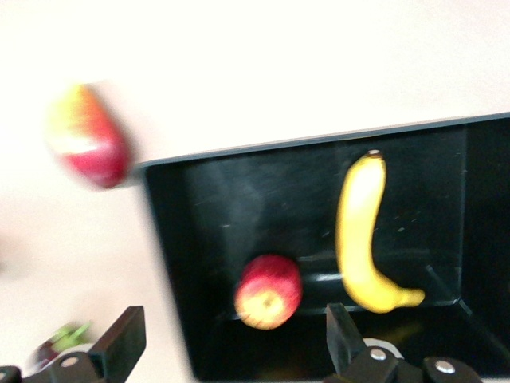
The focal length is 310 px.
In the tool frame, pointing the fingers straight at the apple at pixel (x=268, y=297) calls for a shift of 0.021m to the right and 0.061m down.
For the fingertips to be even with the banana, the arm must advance 0.177m.
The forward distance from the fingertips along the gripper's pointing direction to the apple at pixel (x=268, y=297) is 0.160m.
